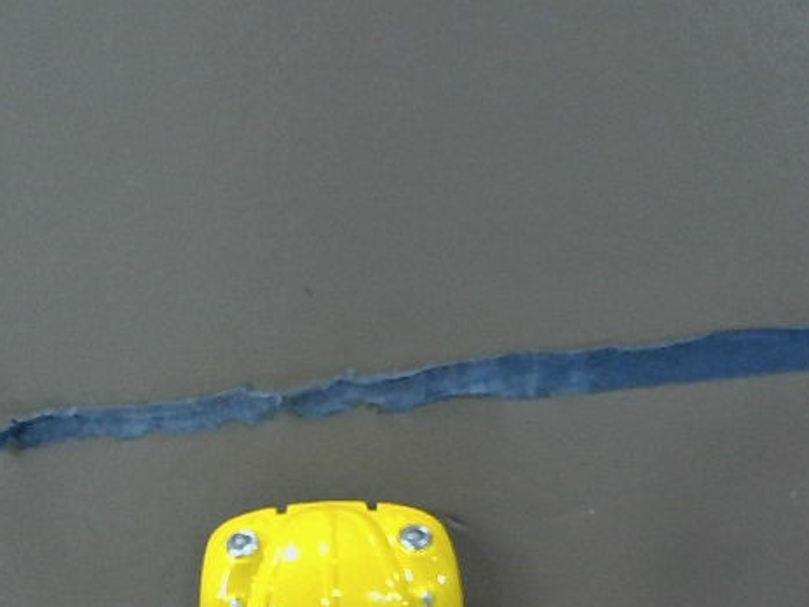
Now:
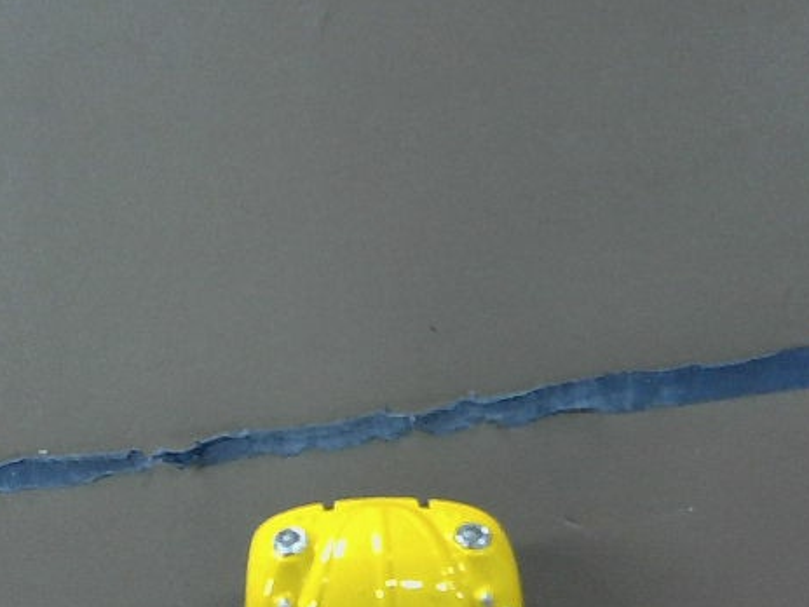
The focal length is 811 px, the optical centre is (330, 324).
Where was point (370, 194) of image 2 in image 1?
[238, 117]
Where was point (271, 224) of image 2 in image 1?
[111, 149]
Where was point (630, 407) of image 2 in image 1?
[533, 393]
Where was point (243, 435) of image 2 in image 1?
[71, 413]
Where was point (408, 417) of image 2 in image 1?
[274, 397]
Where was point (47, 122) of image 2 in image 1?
out of view
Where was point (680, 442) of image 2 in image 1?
[587, 435]
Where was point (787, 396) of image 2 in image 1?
[710, 387]
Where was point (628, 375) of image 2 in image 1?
[534, 356]
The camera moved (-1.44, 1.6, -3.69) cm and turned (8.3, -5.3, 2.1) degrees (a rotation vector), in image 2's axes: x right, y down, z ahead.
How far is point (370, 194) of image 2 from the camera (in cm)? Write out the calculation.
Same point in image 1: (238, 117)
Lens distortion: small
Without the rotation = (238, 117) rotated by (-8.3, 5.3, -2.1) degrees = (310, 241)
Parallax in x = 310 - 370 = -60 px
Pixels from centre = 310 - 330 = -20 px
Depth = (focal length * move right - pixels from centre * move ahead) / parallax = (811 * (-1.44) - (-20) * (-3.69)) / (-60) = (-1167.84 - 73.8) / (-60) = -1241.64 / (-60) = 20.7 cm
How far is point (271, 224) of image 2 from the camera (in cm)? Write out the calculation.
Same point in image 1: (111, 149)
Lens distortion: small
Without the rotation = (111, 149) rotated by (-8.3, 5.3, -2.1) degrees = (189, 278)
Parallax in x = 189 - 271 = -82 px
Pixels from centre = 189 - 330 = -141 px
Depth = (focal length * move right - pixels from centre * move ahead) / parallax = (811 * (-1.44) - (-141) * (-3.69)) / (-82) = (-1167.84 - 520.29) / (-82) = -1688.13 / (-82) = 20.6 cm
